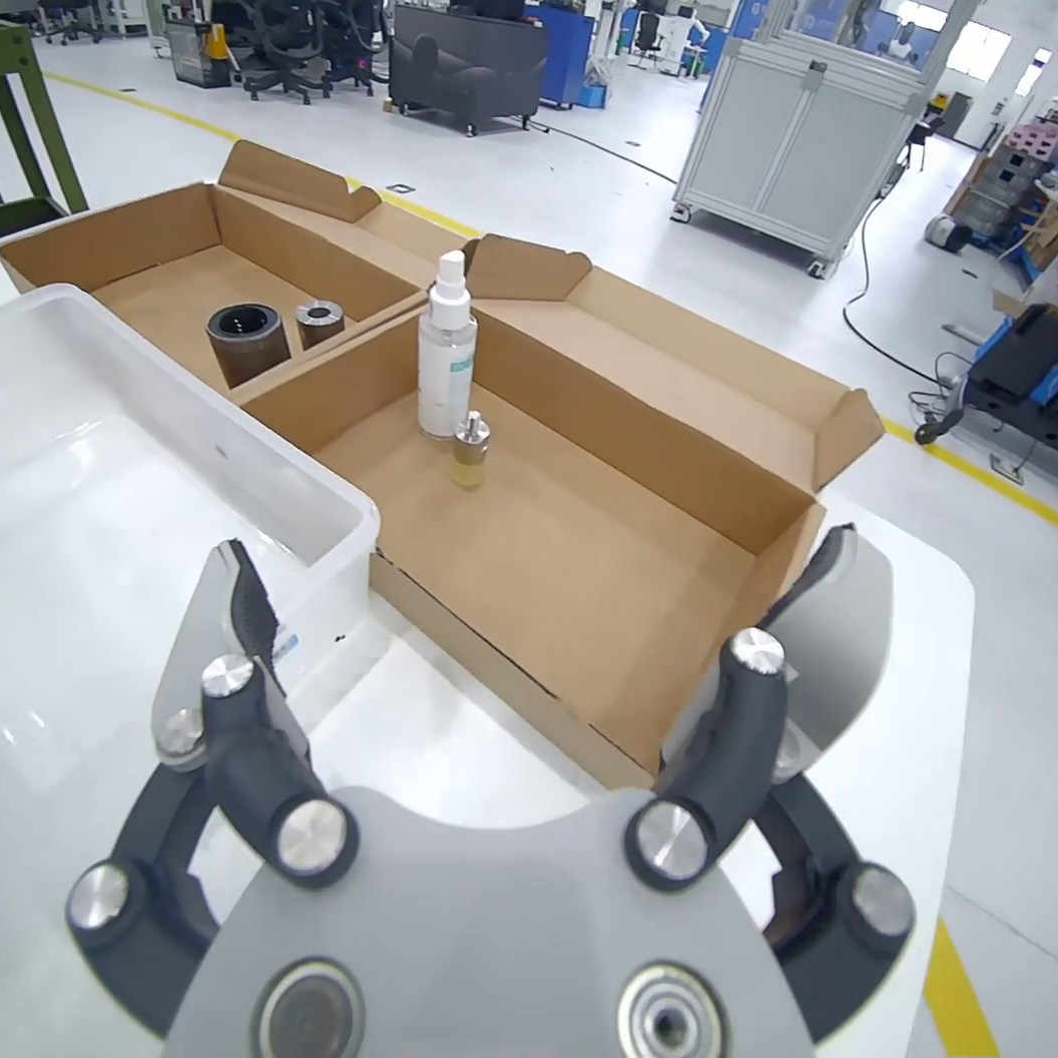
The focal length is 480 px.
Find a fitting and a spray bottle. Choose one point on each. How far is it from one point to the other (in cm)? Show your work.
Fitting: pixel (469, 452), depth: about 33.8 cm
Spray bottle: pixel (448, 352), depth: about 32.3 cm
Difference in the image plane: about 6.7 cm
Depth difference = 33.8 - 32.3 = 1.5 cm
Straight-line distance = sqrt(difference in the image plane^2 + depth difference^2) = sqrt(6.7^2 + 1.5^2) = 6.9 cm
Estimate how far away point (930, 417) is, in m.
1.544
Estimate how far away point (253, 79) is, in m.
3.187
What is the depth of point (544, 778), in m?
0.248
